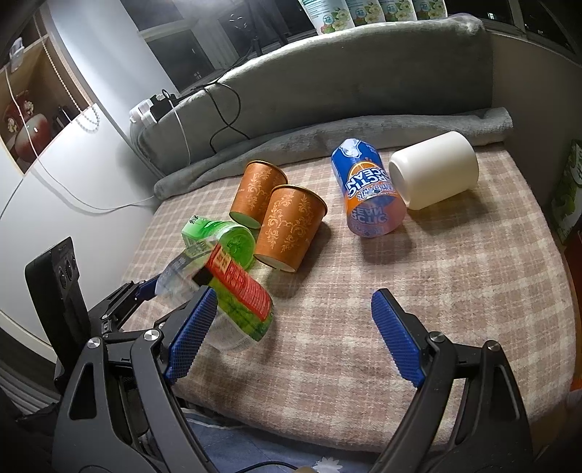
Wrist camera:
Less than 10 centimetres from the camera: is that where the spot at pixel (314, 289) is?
no
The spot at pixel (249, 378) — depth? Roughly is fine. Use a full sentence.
The spot at pixel (249, 378) is at a depth of 19 centimetres.
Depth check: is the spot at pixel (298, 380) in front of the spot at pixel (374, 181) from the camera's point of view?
yes
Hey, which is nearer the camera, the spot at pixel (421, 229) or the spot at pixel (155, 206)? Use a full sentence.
Out of the spot at pixel (421, 229) and the spot at pixel (155, 206), closest to the camera is the spot at pixel (421, 229).
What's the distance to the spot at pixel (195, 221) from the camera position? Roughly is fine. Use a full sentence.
From the lens, the spot at pixel (195, 221) is about 32 centimetres away.
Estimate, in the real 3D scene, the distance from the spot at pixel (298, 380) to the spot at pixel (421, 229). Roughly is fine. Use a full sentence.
The estimated distance from the spot at pixel (421, 229) to the spot at pixel (298, 380) is 20 centimetres.
